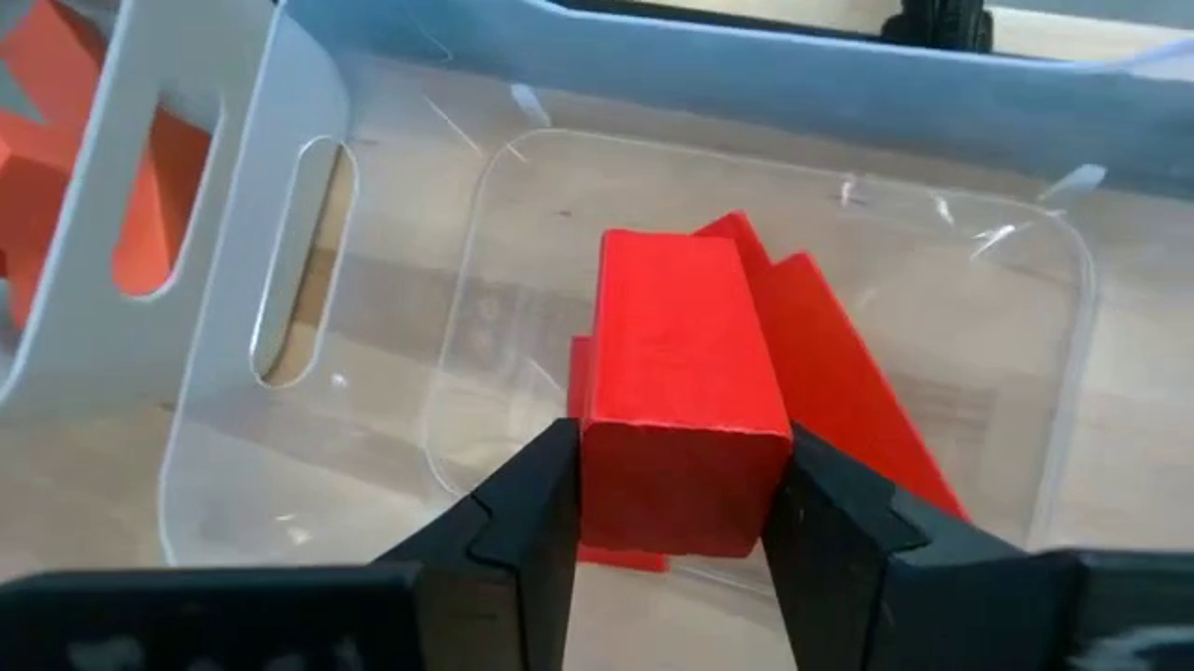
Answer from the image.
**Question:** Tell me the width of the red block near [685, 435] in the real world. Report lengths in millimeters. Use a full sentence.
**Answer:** Edge to edge, the red block near [685, 435] spans 28 mm.

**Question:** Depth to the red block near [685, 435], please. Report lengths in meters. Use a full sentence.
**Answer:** Along the camera's viewing axis, the red block near [685, 435] is 0.082 m out.

